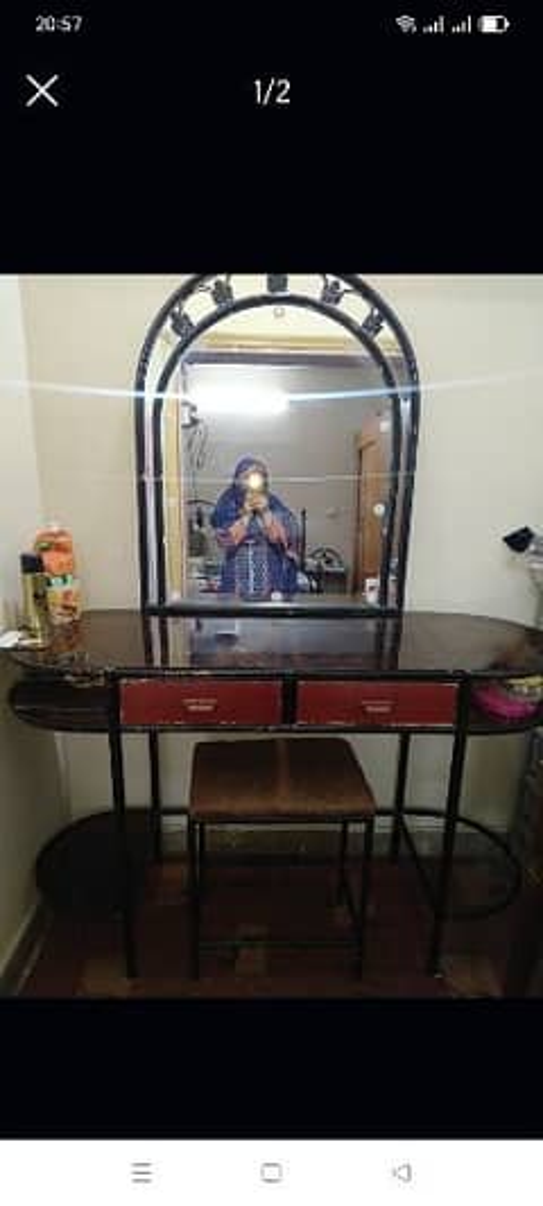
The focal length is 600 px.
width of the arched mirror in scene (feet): 2.1
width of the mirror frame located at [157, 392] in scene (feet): 2.1
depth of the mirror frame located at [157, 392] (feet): 4.6
